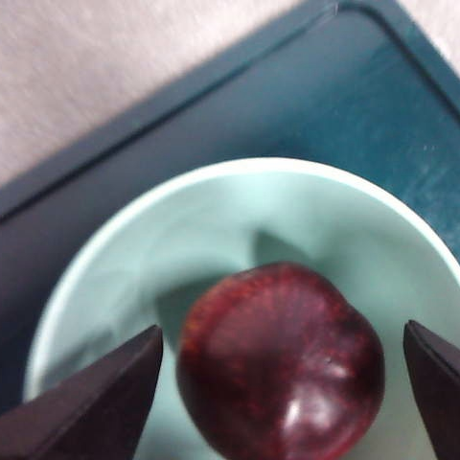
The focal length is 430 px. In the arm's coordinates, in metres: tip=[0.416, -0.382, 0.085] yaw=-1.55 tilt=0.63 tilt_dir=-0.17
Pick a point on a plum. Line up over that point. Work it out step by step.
Plum: at (280, 362)
Going straight down, the gripper lands at: (288, 335)
Offset right in the image ≈ -0.005 m
Offset up in the image ≈ -0.006 m
Image right, in the arm's axes = (cos(yaw), sin(yaw)) = (cos(-1.55), sin(-1.55)) = (0.021, -1.000)
Image up, in the arm's axes = (-sin(yaw), cos(yaw)) = (1.000, 0.021)
Move = offset right × image right + offset up × image up = -0.005 × (0.021, -1.000) + (-0.006) × (1.000, 0.021) = (-0.006, 0.005) m
New position = tip + move = (0.416, -0.382) + (-0.006, 0.005) = (0.410, -0.377) m
Length of the move = √((-0.006)² + 0.005²) = 0.008 m
Lined up already (within 0.02 m)? 0.008 < 0.02, so yes
